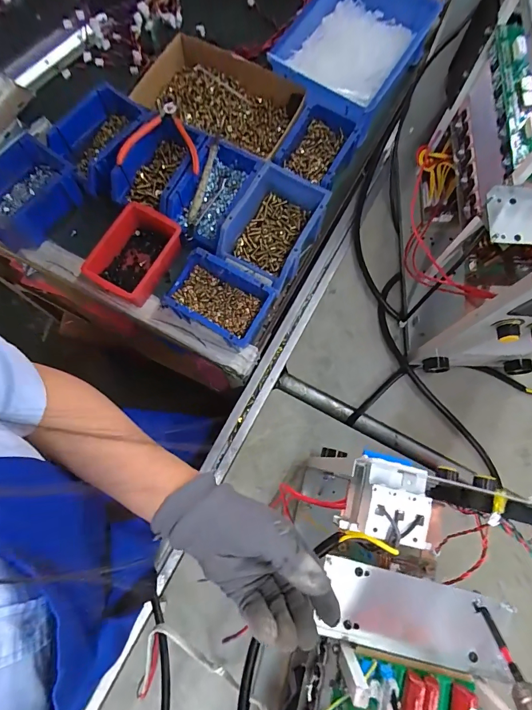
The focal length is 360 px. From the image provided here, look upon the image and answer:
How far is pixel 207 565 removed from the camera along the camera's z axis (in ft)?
0.906

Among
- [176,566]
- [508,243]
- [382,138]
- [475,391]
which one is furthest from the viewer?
[382,138]

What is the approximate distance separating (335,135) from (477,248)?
1.079ft

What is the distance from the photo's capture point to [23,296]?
1.056 m

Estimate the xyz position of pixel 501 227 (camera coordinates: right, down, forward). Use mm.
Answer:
(268, -143, 412)

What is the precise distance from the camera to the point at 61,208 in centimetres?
64.6

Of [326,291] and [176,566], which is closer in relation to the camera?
[176,566]

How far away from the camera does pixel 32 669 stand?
207 millimetres

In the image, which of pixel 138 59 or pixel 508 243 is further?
pixel 138 59

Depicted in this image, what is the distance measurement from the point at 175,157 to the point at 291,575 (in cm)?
65.8

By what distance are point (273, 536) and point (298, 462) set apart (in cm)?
29.7

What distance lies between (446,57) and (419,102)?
6.7 cm

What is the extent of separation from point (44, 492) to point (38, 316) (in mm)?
999

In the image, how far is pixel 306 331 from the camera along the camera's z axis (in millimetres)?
629

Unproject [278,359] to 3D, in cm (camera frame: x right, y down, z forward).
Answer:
(2.2, 1.1, 61.7)

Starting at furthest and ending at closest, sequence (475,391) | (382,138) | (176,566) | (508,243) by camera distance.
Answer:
(382,138) > (475,391) > (176,566) > (508,243)

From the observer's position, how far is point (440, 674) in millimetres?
279

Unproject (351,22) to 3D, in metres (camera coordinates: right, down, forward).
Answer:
(0.161, -0.610, 0.713)

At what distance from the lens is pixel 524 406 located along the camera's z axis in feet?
1.938

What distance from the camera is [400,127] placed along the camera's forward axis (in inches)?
26.15

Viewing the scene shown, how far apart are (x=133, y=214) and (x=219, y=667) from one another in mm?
691

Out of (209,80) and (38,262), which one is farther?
(209,80)

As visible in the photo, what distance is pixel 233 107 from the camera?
67.1 cm
